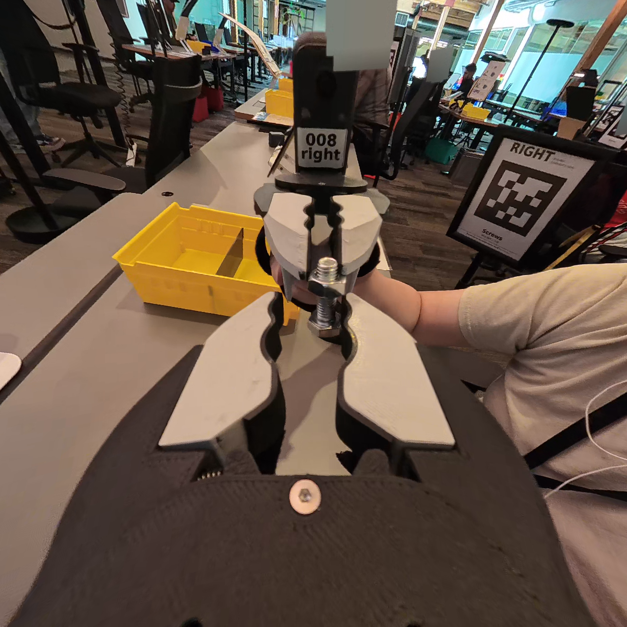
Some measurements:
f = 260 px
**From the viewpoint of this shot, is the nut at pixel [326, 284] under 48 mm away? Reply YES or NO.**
NO

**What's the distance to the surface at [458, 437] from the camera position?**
64 mm

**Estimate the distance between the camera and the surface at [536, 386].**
346 mm

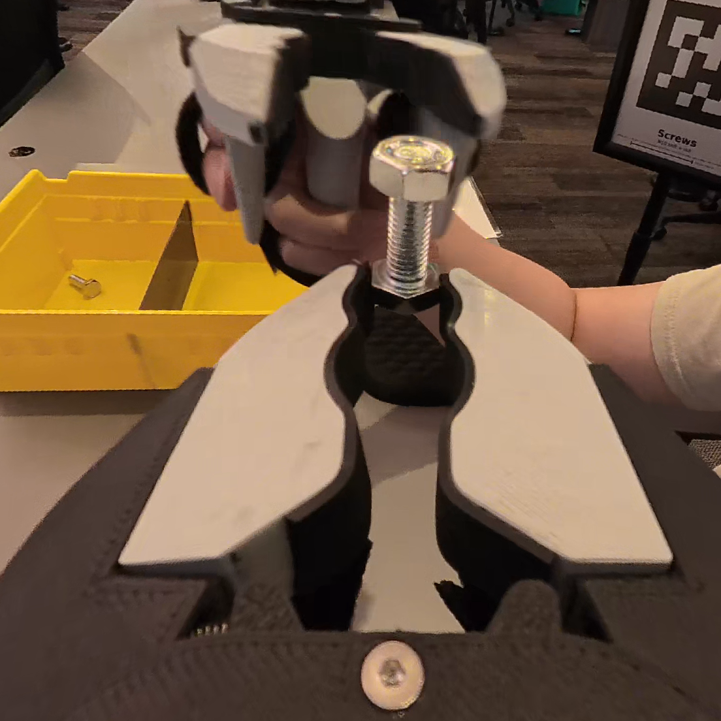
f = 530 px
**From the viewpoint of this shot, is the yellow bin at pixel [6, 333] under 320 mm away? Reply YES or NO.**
NO

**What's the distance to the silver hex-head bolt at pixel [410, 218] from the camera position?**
109 mm

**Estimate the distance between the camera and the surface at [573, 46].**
3632 mm

